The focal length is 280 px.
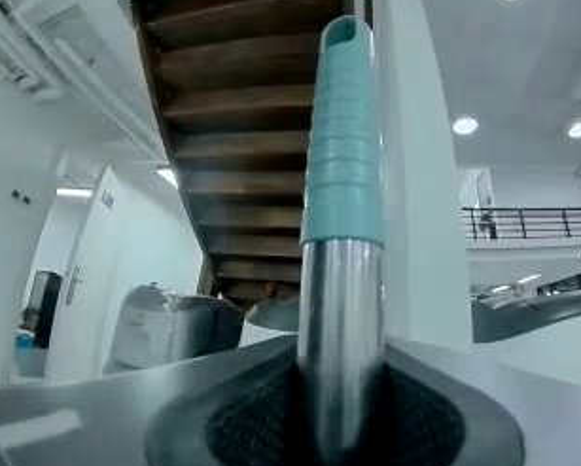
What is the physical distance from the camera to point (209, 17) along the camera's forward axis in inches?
50.27

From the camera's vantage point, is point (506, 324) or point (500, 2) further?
point (500, 2)

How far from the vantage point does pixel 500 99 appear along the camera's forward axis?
14.543ft

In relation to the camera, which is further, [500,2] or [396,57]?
[500,2]

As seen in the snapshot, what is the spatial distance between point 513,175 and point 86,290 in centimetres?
824.4

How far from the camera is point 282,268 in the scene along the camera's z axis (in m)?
2.393

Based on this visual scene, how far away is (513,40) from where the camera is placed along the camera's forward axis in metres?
3.173

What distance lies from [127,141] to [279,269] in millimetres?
1876

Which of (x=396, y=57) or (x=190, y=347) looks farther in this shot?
(x=190, y=347)

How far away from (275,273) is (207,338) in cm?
95.9

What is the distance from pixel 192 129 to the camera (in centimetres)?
181.2

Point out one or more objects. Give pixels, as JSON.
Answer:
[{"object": "teal grip", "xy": [345, 137]}, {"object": "pole", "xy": [328, 347]}]

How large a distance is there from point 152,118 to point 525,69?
235.10 inches

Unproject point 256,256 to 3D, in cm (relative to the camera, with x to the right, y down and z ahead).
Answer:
(-28.9, 20.0, 246.0)

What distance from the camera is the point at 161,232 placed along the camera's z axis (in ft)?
12.177

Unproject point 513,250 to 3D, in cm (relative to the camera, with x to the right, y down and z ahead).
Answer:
(479.8, 54.0, 510.7)

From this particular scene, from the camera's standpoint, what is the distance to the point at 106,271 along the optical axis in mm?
2760

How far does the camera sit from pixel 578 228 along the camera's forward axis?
15.819 feet
